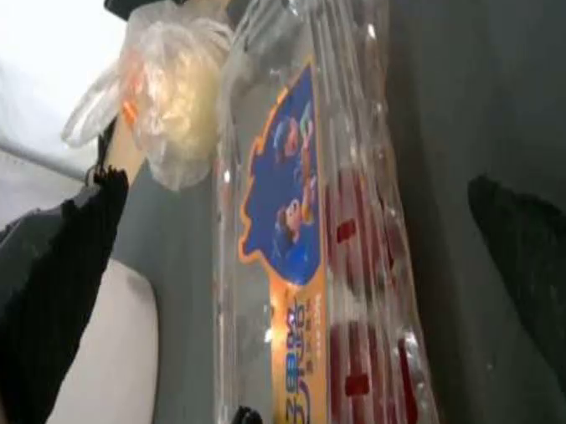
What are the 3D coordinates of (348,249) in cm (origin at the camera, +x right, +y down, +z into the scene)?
(2.2, 0.9, 14.0)

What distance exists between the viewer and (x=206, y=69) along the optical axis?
29.1cm

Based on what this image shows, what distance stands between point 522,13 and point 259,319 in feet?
0.422

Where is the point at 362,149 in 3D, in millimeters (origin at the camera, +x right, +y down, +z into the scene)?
(28, -17, 149)

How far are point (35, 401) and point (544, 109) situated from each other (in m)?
0.152

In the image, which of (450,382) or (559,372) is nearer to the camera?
(559,372)

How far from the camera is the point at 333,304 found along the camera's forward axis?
138 mm

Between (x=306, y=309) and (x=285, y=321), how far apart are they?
0.012 meters

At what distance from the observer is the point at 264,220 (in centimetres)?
17.5

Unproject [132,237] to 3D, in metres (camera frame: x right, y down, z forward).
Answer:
(-0.182, 0.022, 0.484)

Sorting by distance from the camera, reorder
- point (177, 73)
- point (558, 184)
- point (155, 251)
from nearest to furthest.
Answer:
1. point (558, 184)
2. point (177, 73)
3. point (155, 251)

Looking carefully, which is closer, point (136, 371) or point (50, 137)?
point (136, 371)

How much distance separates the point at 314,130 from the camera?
15.4 cm

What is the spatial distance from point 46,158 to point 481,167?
3.328 ft

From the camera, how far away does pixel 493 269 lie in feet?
0.446

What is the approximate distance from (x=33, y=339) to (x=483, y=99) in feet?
0.494

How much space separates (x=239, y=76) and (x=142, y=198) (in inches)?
12.32

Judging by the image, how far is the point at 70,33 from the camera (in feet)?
2.365

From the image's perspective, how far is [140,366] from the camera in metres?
0.322

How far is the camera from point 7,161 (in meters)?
0.880

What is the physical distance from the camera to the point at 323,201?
149 mm

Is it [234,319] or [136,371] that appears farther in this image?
[136,371]

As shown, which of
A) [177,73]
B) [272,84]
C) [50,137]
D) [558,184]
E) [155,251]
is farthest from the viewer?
[50,137]
